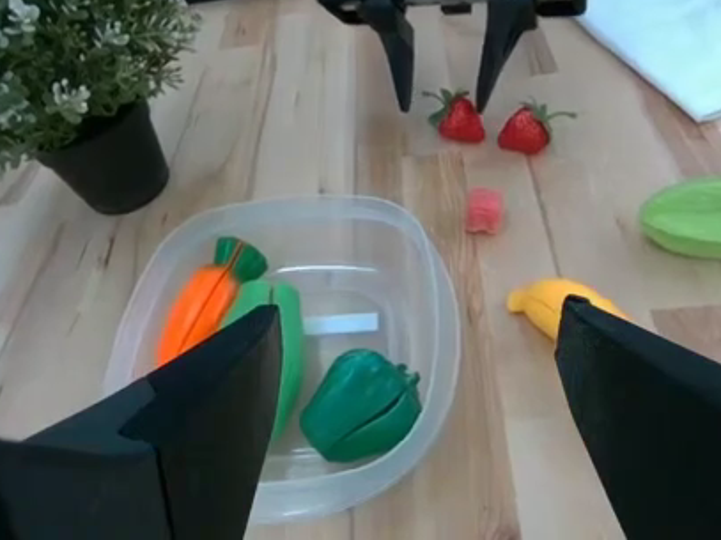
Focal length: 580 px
A pointer held at the orange carrot should indicate the dark green pepper at <362, 409>. Which way in the image does it aim horizontally, left or right?
Right
If the robot clears objects from right to left in the image, which does it pick first, the dark green pepper at <362, 409> or the orange carrot?
The dark green pepper
Using clock directions with 12 straight ahead, is the potted plant nearer 3 o'clock or 9 o'clock for someone in front of the camera facing it?
3 o'clock
To keep the potted plant in view, which half of the photo should you cover, the left or right?
Right
